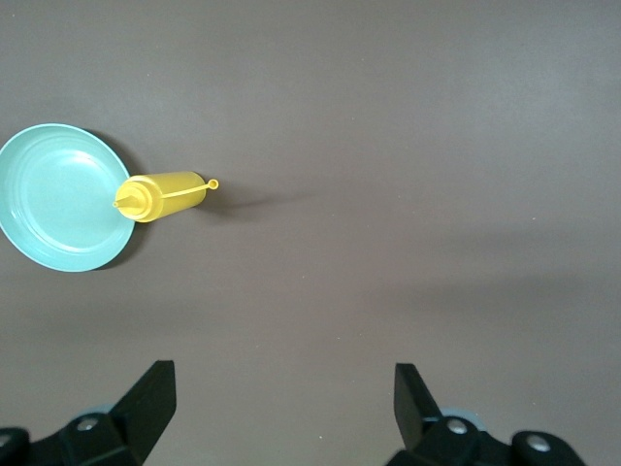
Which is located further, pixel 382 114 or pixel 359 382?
pixel 359 382

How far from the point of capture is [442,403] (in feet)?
1.838

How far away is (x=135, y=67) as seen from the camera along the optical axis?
484 millimetres

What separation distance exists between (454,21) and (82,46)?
1.552 ft

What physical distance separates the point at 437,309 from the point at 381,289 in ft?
0.276

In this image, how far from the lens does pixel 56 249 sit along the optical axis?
52.7cm

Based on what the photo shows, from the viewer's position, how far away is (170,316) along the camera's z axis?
1.810 ft

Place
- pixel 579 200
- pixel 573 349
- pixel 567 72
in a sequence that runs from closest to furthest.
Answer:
pixel 567 72, pixel 579 200, pixel 573 349

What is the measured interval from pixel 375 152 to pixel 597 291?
14.40 inches

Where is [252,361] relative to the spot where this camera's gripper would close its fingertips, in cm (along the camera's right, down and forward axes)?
(-7.9, 13.0, 39.7)

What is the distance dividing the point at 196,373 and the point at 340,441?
246 mm

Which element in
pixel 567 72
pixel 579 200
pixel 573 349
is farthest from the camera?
pixel 573 349

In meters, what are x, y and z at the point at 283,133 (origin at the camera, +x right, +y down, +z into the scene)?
(-0.038, -0.132, 0.491)

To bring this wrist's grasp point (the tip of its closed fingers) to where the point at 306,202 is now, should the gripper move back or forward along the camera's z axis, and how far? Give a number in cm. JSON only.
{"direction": "forward", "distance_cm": 34.4}

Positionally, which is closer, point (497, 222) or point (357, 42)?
point (357, 42)

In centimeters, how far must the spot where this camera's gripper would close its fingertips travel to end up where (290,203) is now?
36.0

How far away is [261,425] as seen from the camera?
1.912 ft

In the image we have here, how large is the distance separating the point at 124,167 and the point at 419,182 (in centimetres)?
38.8

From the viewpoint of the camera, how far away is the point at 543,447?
0.092 meters

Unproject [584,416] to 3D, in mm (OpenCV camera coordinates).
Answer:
(405, 272, 555)

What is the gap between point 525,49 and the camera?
18.12 inches

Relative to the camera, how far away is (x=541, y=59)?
46.2 cm

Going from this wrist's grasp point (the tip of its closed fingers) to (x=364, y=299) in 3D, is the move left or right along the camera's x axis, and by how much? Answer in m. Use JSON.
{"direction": "right", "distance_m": 0.083}

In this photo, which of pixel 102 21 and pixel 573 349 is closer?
pixel 102 21

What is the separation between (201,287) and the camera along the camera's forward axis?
0.540 m

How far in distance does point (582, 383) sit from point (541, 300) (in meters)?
0.148

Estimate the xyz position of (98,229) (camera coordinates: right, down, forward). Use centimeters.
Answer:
(-30.1, -0.7, 52.4)
